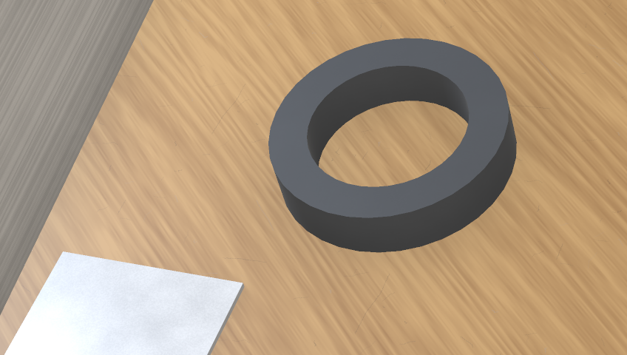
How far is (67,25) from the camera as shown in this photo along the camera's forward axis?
104.7cm

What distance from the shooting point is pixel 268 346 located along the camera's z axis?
37.80 inches

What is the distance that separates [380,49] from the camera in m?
1.04

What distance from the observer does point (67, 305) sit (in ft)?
3.28

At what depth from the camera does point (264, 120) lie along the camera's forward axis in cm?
105.6

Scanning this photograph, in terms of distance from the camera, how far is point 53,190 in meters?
1.05

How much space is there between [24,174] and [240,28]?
0.15 meters

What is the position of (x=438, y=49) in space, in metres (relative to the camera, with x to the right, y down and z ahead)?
(0.059, -0.060, 1.027)

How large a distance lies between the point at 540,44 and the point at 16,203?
0.858 feet

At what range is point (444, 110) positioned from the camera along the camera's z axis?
103.3 centimetres

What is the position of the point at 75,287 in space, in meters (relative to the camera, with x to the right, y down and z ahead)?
(-0.110, 0.051, 1.006)

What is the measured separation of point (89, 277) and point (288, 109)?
0.12 m

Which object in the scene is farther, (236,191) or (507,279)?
(236,191)

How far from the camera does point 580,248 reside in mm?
958

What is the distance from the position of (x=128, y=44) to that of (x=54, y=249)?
0.13m

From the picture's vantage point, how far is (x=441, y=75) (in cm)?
101.7

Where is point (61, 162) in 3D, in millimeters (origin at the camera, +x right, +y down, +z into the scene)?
(-122, -7, 1053)

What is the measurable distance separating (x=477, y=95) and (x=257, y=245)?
122 millimetres

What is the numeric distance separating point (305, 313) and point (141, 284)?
0.08 metres
